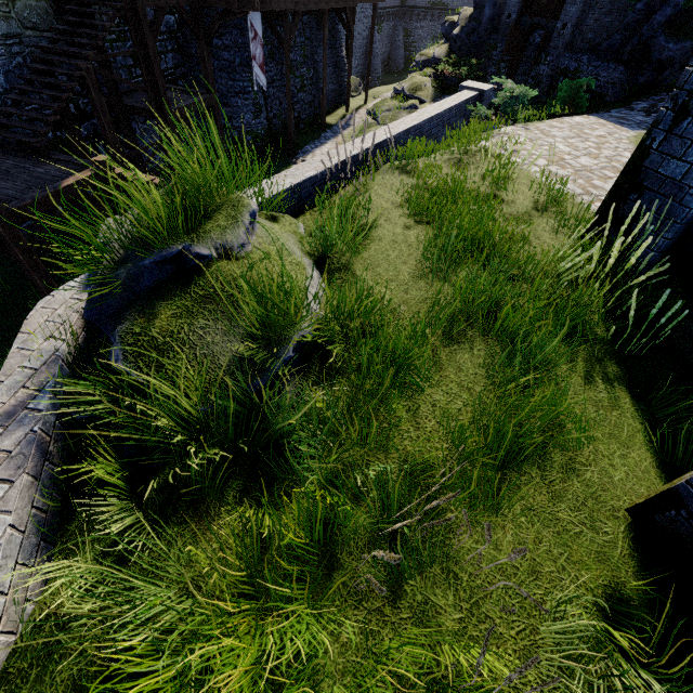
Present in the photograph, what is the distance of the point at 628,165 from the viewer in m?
4.38

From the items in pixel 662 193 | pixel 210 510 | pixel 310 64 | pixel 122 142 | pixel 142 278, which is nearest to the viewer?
pixel 210 510

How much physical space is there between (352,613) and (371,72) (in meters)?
48.4

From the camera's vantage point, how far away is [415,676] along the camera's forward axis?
6.21 ft

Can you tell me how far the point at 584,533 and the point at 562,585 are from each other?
16.2 inches

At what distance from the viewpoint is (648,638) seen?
6.35 ft

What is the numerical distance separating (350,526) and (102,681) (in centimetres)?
151

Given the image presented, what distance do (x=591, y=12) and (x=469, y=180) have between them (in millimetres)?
15811

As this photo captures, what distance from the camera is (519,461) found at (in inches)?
110

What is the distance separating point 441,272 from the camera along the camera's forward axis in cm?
448

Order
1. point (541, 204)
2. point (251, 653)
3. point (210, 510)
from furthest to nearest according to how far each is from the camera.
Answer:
point (541, 204), point (210, 510), point (251, 653)

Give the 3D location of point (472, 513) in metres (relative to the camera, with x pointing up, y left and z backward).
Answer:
(-1.21, -0.91, -2.50)

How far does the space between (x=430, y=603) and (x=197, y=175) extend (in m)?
4.02

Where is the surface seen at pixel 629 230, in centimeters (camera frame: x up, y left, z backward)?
(152, -370, -453)

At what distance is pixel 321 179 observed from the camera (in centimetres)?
670

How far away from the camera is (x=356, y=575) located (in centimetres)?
219

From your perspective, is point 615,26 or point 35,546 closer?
point 35,546

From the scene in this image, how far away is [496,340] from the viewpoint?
3707 millimetres

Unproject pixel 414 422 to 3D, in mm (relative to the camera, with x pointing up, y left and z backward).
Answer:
(-654, -580, -2969)

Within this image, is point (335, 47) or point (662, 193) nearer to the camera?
point (662, 193)

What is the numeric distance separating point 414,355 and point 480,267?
1.74m

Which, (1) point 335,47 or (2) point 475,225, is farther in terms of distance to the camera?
(1) point 335,47

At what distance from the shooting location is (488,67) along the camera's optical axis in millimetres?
19406
